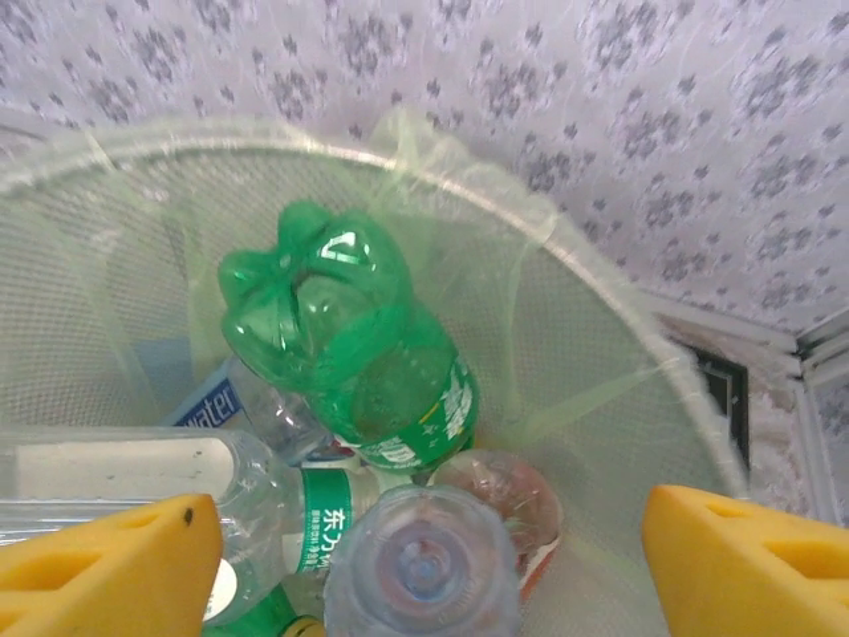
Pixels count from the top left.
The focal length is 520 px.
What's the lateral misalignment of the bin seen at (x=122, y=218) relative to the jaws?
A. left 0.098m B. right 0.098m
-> A
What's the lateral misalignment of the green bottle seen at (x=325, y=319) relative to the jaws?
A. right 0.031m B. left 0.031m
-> B
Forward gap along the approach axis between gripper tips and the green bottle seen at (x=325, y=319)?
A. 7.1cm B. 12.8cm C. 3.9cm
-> A
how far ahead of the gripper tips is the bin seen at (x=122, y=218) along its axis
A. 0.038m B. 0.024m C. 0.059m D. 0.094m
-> D
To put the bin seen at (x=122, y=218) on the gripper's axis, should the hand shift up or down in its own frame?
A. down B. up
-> B
